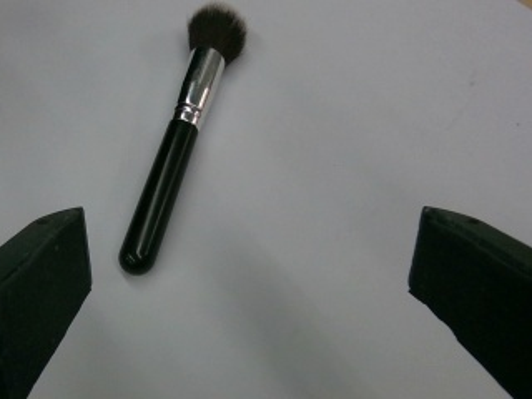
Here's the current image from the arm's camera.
For the stiff metal ferrule, is its width over 0.7 centimetres?
A. Yes
B. No
Answer: A
How much distance separates the camera from the black handle?
A. 10.0 centimetres
B. 3.7 centimetres
C. 6.1 centimetres
D. 16.5 centimetres
Answer: D
How wide is the black handle, so I know how far to open the claw?
A. 5.5 centimetres
B. 1.5 centimetres
C. 2.9 centimetres
D. 10.7 centimetres
Answer: B
What is the longest dimension of the black handle?
A. 36.1 centimetres
B. 8.0 centimetres
C. 17.0 centimetres
Answer: B
